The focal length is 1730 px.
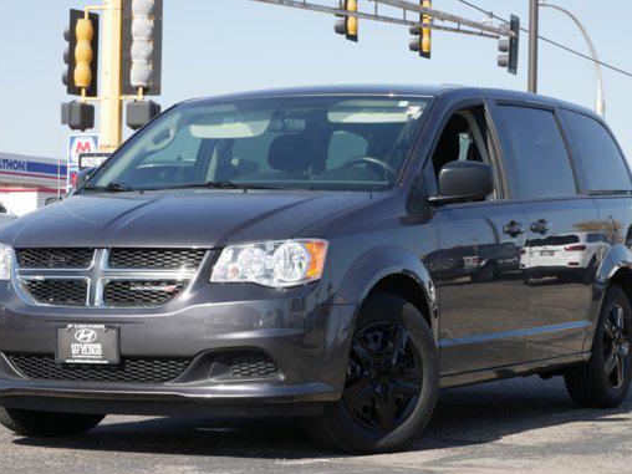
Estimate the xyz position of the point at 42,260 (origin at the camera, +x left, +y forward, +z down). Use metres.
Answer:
(1.24, 7.85, 0.11)

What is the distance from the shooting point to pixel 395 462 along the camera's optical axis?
771 centimetres

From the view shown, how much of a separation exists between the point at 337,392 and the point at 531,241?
2.18 m

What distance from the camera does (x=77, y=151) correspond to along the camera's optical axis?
23.9 metres

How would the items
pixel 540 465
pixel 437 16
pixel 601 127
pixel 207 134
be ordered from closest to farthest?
pixel 540 465, pixel 207 134, pixel 601 127, pixel 437 16

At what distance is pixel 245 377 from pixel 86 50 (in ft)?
48.5

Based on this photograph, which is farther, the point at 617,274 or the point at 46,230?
the point at 617,274

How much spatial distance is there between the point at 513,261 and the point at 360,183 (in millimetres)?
1191

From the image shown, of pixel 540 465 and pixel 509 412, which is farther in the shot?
pixel 509 412

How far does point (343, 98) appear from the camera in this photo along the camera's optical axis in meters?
9.05

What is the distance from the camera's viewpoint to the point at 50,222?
806cm

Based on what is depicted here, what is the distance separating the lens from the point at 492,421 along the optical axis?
969cm

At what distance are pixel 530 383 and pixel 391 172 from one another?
430 centimetres

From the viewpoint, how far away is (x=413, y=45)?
33.9 m

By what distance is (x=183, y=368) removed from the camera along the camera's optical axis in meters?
7.55

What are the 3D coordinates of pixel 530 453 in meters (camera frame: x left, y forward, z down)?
(-1.01, 8.15, 1.02)

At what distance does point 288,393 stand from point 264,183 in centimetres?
136

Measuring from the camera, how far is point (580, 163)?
10.5 m

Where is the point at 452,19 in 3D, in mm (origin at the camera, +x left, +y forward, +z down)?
(-2686, 34248, -4292)

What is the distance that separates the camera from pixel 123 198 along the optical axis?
27.6ft

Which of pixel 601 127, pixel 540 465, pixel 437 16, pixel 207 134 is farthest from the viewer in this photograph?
pixel 437 16

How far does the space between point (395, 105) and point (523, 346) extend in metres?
1.48
